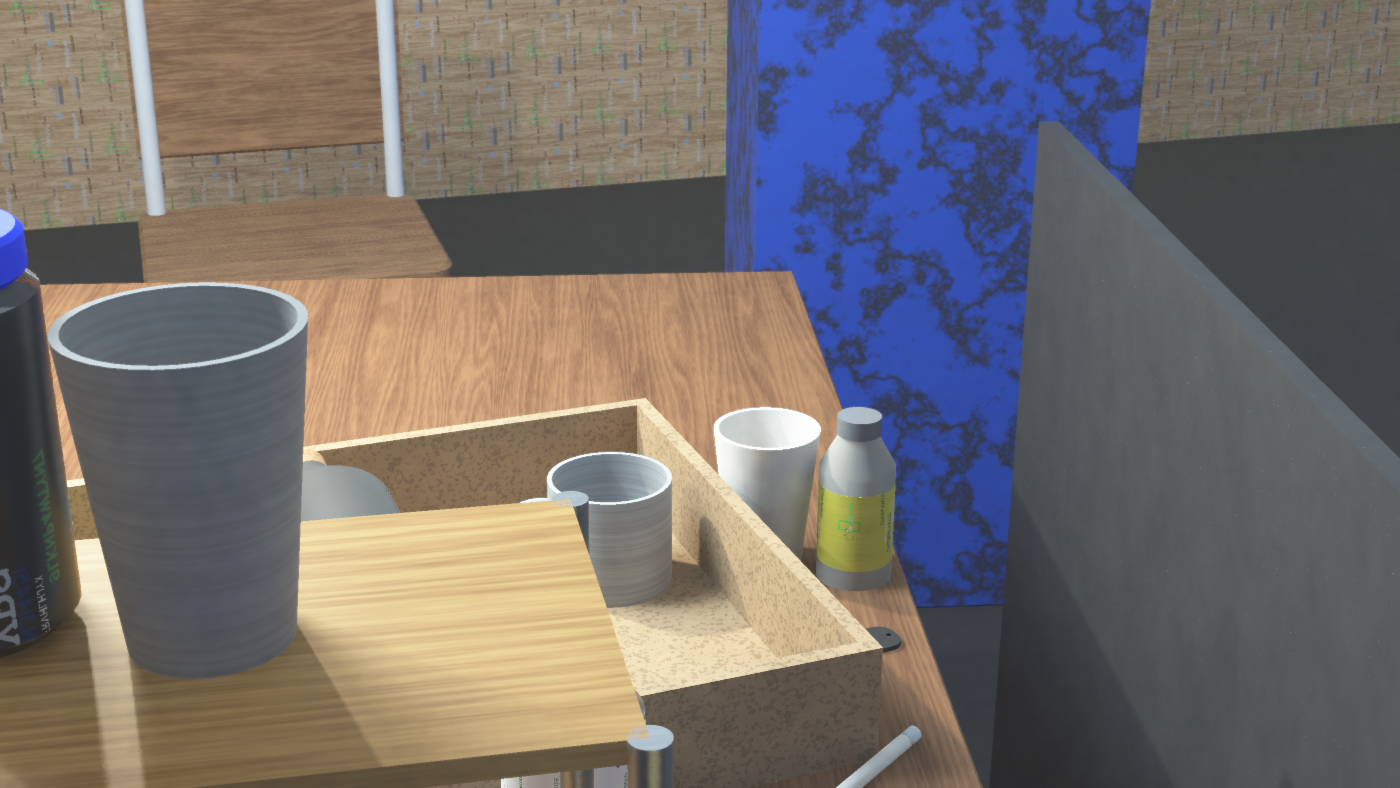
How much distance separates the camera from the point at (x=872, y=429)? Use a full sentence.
The image puts the point at (x=872, y=429) at a depth of 4.2 ft.
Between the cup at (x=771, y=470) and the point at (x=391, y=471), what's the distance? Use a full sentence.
In the real scene, the cup at (x=771, y=470) and the point at (x=391, y=471) are separated by 0.9 ft, point to point.
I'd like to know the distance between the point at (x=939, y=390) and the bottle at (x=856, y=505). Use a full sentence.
The distance separating the point at (x=939, y=390) and the bottle at (x=856, y=505) is roughly 4.5 ft.
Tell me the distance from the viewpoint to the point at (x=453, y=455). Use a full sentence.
The z-distance from the camera to the point at (x=453, y=455) is 4.5 ft.
